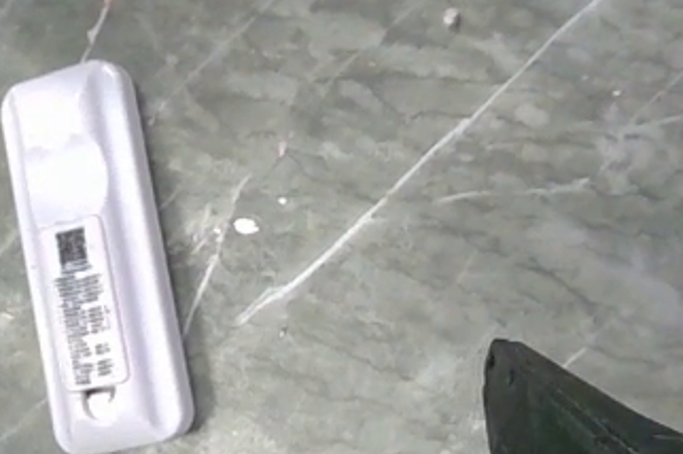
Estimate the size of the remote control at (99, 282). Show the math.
Real size ≈ 13.1 cm
Edges: (61, 69), (130, 449)
Size in the image = √((130 − 61)² + (449 − 69)²) = 386 px
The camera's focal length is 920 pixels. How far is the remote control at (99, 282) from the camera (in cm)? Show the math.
Depth = focal length × real size / size in the image = 920 × 13.1 / 386 = 31.2 cm
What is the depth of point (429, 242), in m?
0.292
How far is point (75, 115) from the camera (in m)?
0.312
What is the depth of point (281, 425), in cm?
30.4
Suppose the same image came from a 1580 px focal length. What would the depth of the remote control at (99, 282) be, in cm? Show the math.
Depth = focal length × real size / size in the image = 1580 × 13.1 / 386 = 53.6 cm
